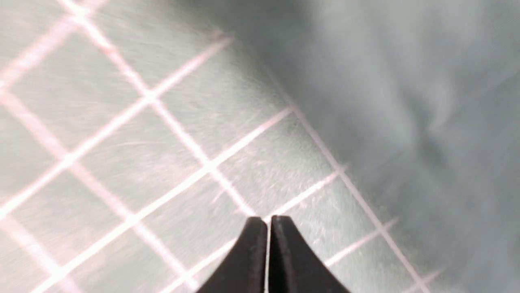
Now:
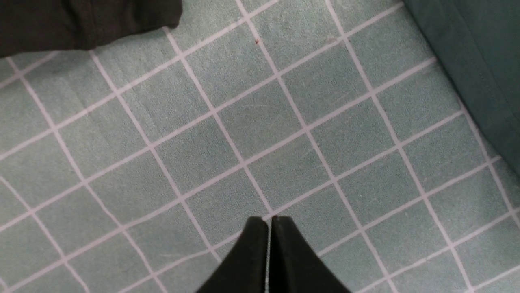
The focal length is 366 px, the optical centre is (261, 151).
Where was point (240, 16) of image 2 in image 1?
[67, 14]
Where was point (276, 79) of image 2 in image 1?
[150, 104]
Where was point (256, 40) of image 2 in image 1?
[103, 49]
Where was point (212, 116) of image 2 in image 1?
[71, 166]
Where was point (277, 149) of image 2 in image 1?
[174, 197]
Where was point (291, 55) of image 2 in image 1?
[164, 66]
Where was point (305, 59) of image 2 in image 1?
[186, 69]
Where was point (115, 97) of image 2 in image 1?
out of view
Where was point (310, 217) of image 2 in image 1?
hidden
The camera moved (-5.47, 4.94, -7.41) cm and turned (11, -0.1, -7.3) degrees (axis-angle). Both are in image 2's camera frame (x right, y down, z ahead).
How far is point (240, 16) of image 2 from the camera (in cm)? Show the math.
In image 1: (67, 14)
Lens distortion: small
Corrected for the turn = (67, 14) rotated by (-11, 0.1, 7.3) degrees = (92, 68)
Parallax in x = 92 - 240 = -148 px
Pixels from centre = 92 - 261 = -169 px
Depth = (focal length · move right - pixels from centre · move ahead) / parallax = (366 · (-5.47) - (-169) · (-7.41)) / (-148) = (-2002.02 - 1252.29) / (-148) = -3254.31 / (-148) = 22.0 cm
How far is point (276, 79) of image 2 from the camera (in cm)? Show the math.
In image 1: (150, 104)
Lens distortion: small
Corrected for the turn = (150, 104) rotated by (-11, 0.1, 7.3) degrees = (154, 161)
Parallax in x = 154 - 276 = -122 px
Pixels from centre = 154 - 261 = -107 px
Depth = (focal length · move right - pixels from centre · move ahead) / parallax = (366 · (-5.47) - (-107) · (-7.41)) / (-122) = (-2002.02 - 792.87) / (-122) = -2794.89 / (-122) = 22.9 cm
